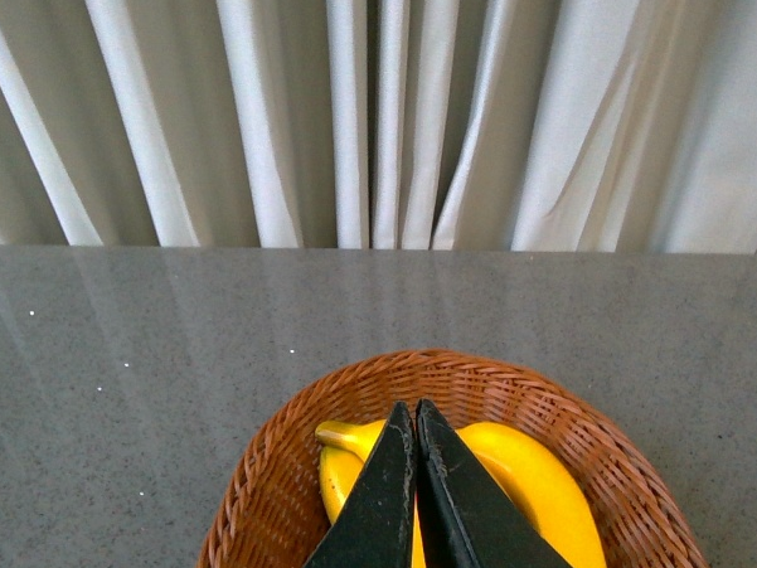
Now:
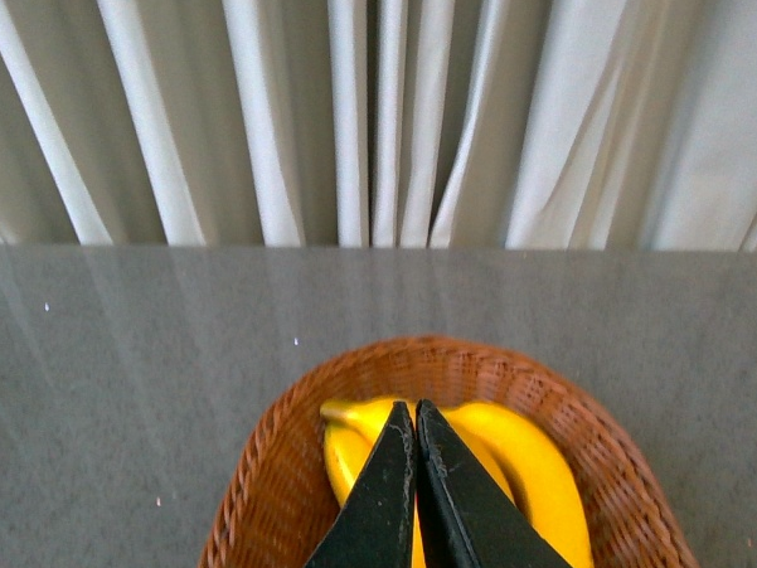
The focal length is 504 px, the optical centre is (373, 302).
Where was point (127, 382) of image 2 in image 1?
[113, 394]
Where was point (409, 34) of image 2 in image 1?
[412, 26]
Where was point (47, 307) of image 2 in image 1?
[32, 313]
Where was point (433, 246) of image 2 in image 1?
[436, 248]
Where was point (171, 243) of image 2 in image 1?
[164, 245]
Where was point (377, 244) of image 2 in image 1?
[377, 246]
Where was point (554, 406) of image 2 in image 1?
[567, 426]
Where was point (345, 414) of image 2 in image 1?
[342, 437]
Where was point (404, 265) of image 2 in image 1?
[406, 268]
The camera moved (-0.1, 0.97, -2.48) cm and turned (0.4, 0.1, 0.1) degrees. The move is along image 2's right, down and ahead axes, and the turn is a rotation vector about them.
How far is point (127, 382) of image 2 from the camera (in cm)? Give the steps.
Match in image 1: (113, 394)
Lens distortion: small
Without the rotation = (113, 394) rotated by (-0.4, -0.1, -0.1) degrees = (112, 398)
Parallax in y = 398 - 382 = 16 px
Pixels from centre = 398 - 302 = 96 px
Depth = (focal length × move down - pixels from centre × move ahead) / parallax = (504 × 0.97 - 96 × (-2.48)) / 16 = (488.88 - (-238.08)) / 16 = 726.96 / 16 = 45.4 cm
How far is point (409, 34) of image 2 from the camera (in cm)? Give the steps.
Match in image 1: (412, 26)
Lens distortion: small
Without the rotation = (412, 26) rotated by (-0.4, -0.1, -0.1) degrees = (410, 31)
Parallax in y = 31 - 34 = -3 px, too small to triangulate
Depth by eye ≈ 49.7 cm
